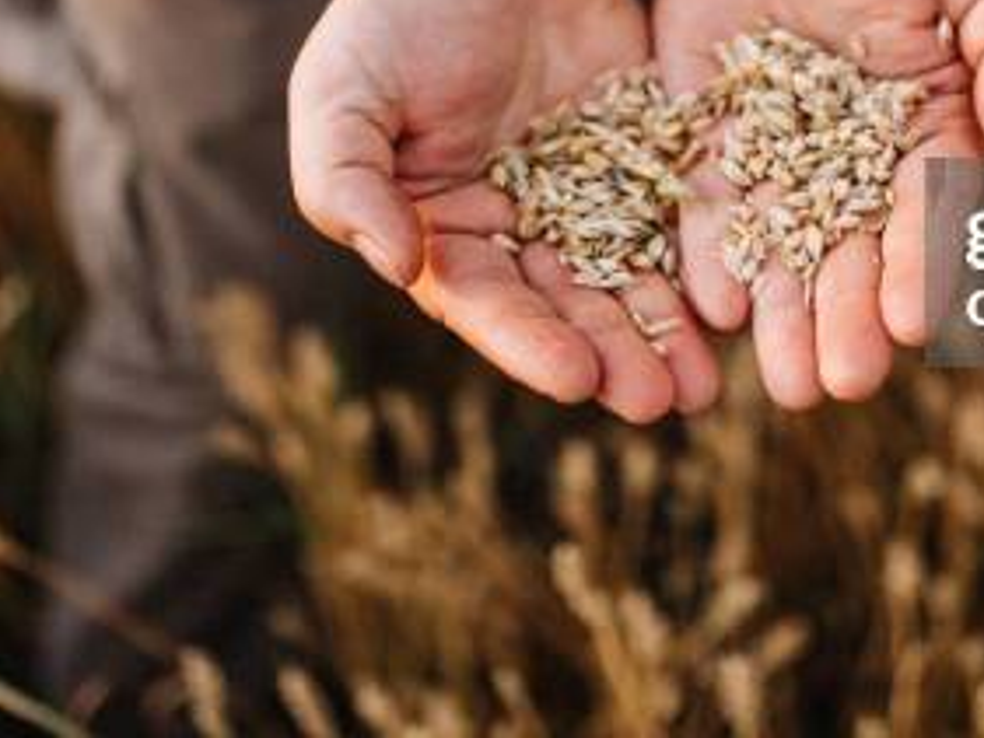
In this image, the depth of the pile of wheat grain @ <761, 152> is roughly 1005 mm.
The depth of the point at <807, 344> is 952 mm.
The point at <688, 19> appears at a camera distance of 1032 mm.
Measured from the camera, the farther of the point at <250, 99> and the point at <691, 302> is the point at <250, 99>.
Going straight from the point at <807, 344> to the pile of wheat grain @ <761, 152> covers 79 mm.
